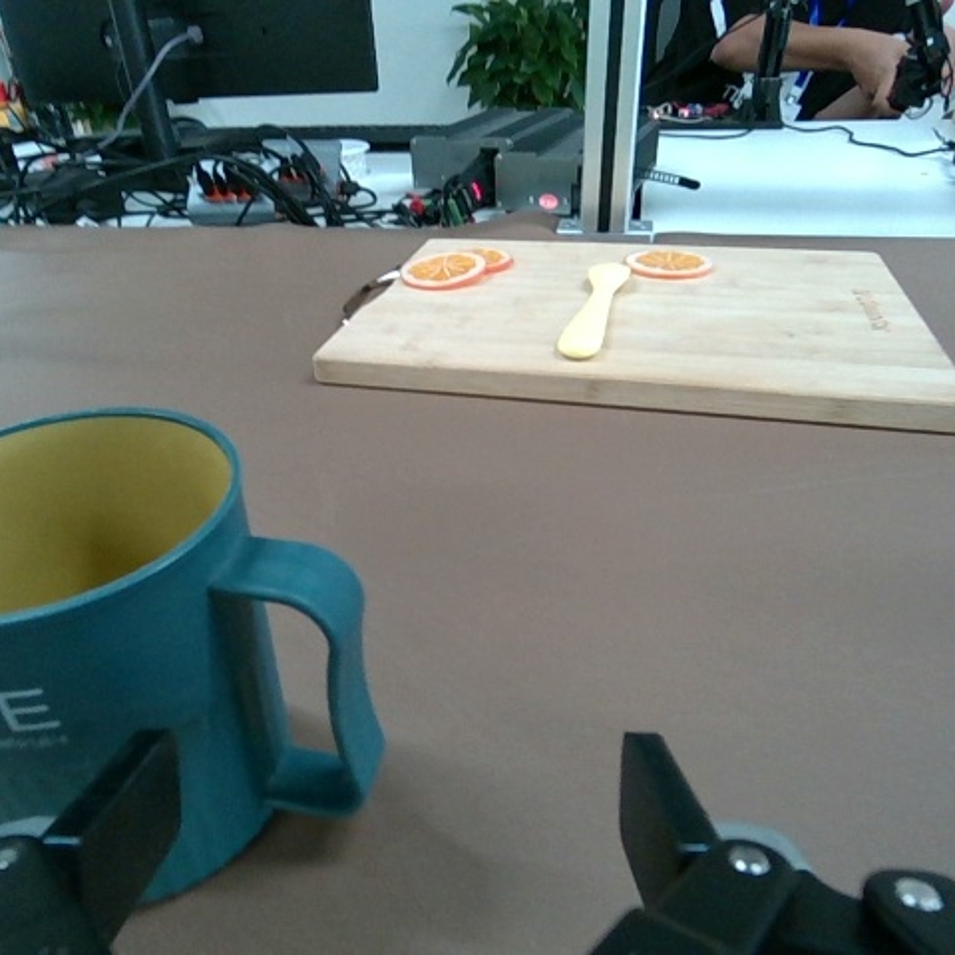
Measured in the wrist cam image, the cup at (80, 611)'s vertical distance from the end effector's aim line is 4 centimeters up.
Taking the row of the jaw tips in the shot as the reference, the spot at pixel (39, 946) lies below it.
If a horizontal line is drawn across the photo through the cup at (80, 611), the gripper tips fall below it.
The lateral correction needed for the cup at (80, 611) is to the left.
